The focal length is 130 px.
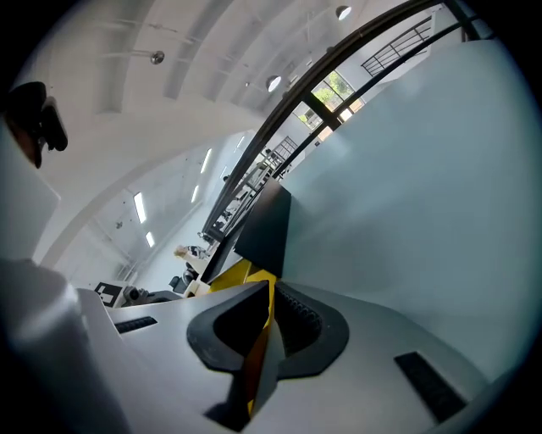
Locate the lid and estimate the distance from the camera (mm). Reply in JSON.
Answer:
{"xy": [266, 222], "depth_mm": 211}

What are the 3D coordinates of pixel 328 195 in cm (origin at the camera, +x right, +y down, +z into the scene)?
(9.7, -3.7, 20.8)

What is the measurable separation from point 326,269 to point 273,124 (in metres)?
0.703

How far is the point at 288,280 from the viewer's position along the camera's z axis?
0.509ft

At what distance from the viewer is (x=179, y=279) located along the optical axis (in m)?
2.283

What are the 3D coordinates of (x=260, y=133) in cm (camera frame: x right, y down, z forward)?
(-6.1, -45.1, 62.2)

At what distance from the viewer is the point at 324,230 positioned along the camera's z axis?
0.164 m

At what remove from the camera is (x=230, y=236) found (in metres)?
0.363

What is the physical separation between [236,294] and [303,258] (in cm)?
10.8

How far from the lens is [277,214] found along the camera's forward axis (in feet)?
0.803

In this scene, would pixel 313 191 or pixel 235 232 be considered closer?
pixel 313 191

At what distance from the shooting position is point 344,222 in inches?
5.63

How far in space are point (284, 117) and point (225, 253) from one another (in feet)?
2.202

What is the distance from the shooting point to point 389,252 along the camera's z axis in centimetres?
8.0

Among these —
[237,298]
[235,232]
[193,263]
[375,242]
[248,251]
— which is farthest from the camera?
[193,263]

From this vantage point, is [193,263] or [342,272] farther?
[193,263]

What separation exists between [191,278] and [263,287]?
2.750 meters

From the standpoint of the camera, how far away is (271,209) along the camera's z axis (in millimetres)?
240
